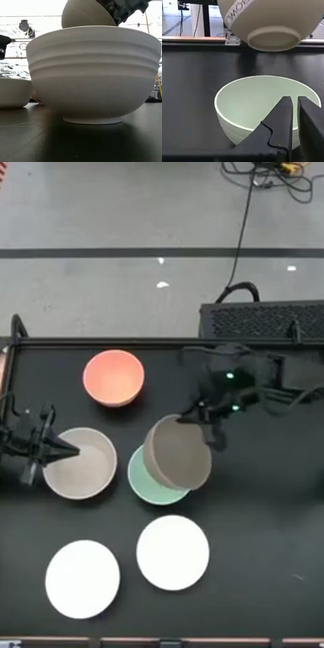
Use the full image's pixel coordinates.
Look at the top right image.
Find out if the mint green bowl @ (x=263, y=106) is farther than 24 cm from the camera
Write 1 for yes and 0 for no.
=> 1
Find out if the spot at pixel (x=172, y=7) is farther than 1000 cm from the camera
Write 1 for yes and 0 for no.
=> 0
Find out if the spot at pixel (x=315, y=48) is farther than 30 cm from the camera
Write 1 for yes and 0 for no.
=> 1
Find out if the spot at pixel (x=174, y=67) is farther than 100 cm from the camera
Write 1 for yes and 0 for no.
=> 0
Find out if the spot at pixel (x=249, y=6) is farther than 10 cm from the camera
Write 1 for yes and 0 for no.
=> 1
